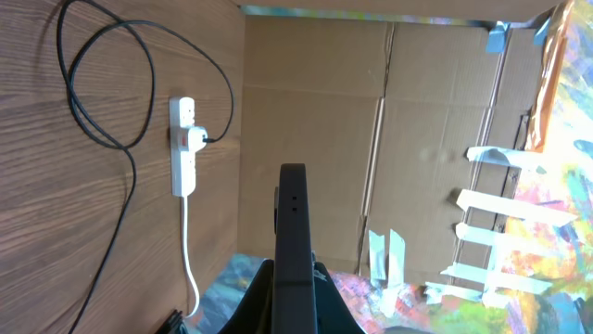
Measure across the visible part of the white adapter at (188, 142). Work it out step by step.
Actual size ≈ 20.8 cm
Endpoints: (188, 97), (188, 195)
Apparent size = 195 − 97 = 98 px
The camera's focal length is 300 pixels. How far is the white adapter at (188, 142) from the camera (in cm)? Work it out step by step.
Depth = focal length × actual size ÷ apparent size = 300 × 20.8 ÷ 98 = 63.7 cm
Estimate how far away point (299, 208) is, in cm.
9.5
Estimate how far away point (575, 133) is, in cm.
84.9
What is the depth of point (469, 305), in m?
1.014
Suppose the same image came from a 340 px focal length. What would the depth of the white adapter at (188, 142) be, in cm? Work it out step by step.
Depth = focal length × actual size ÷ apparent size = 340 × 20.8 ÷ 98 = 72.2 cm
